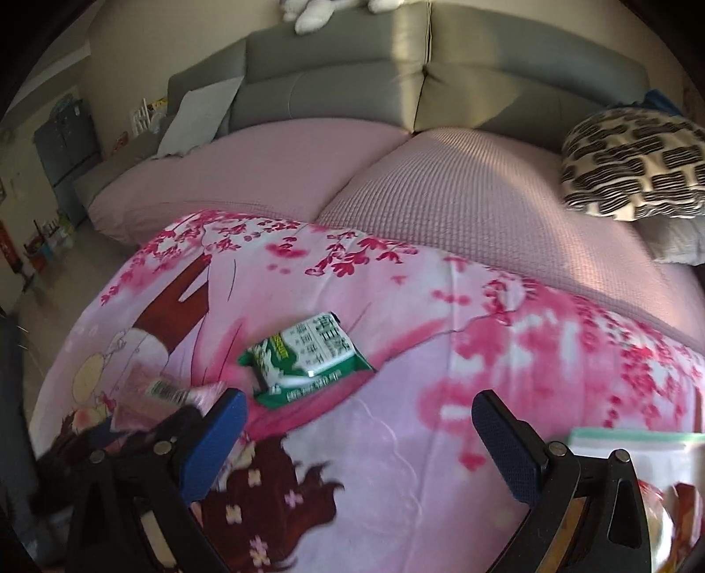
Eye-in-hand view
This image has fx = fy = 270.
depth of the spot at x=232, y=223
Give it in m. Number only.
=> 0.315
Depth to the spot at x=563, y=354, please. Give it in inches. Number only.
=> 6.6
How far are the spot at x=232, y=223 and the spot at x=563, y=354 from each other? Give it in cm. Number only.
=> 38.7
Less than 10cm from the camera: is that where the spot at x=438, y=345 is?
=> No.
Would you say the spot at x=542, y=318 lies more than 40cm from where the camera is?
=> No.
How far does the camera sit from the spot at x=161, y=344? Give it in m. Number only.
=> 0.193
